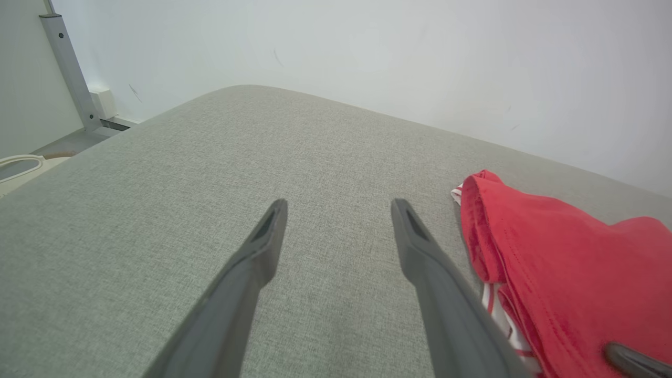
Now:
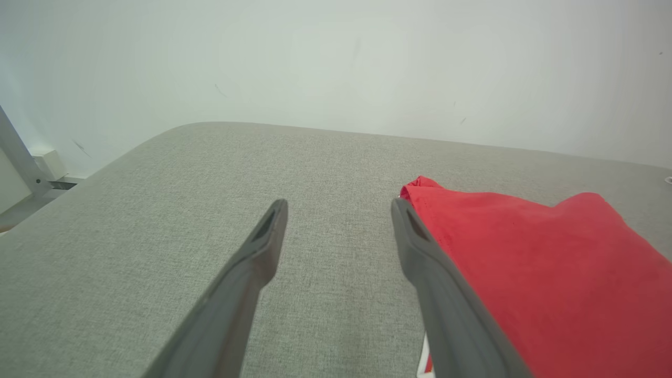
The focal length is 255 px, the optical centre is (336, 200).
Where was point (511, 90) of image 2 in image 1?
[574, 105]
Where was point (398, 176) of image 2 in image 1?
[454, 167]
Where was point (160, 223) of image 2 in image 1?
[227, 170]
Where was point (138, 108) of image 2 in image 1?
[195, 62]
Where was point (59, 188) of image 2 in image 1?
[108, 127]
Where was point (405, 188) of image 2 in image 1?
[472, 177]
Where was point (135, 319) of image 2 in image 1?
[204, 251]
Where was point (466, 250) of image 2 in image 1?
[530, 246]
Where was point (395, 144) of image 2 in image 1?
[450, 137]
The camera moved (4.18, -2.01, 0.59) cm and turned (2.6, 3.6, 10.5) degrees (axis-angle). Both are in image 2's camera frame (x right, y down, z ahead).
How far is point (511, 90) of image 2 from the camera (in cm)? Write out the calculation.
In image 1: (574, 105)
Lens distortion: too large to triangulate
Depth ≈ 56.4 cm
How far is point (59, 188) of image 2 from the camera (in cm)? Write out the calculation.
In image 1: (108, 127)
Lens distortion: too large to triangulate
Depth ≈ 73.4 cm
